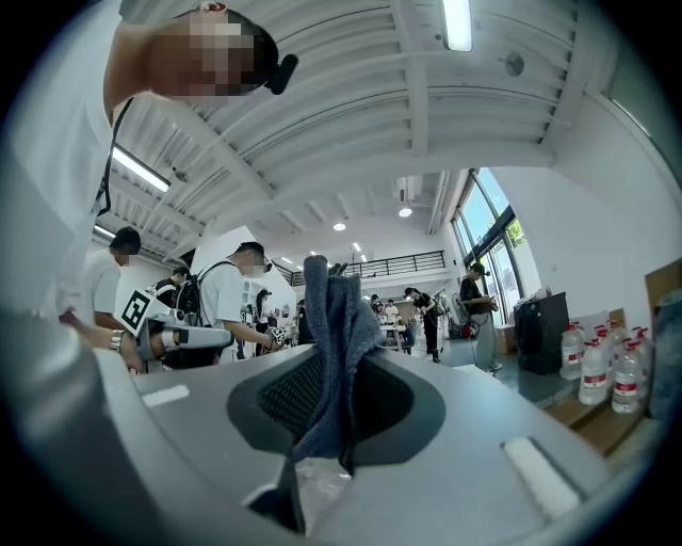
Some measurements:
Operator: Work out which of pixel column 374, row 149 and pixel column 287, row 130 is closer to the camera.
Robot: pixel column 287, row 130
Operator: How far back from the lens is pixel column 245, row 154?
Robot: 1.44 m
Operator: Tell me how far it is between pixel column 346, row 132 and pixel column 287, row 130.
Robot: 0.60 m
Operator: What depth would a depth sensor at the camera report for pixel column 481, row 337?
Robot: 1.54 m
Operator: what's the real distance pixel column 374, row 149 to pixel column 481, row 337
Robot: 2.59 m
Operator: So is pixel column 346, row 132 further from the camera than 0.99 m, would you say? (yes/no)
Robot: yes
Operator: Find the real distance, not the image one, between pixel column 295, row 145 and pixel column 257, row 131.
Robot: 0.43 m
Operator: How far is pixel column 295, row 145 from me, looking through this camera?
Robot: 1.45 m
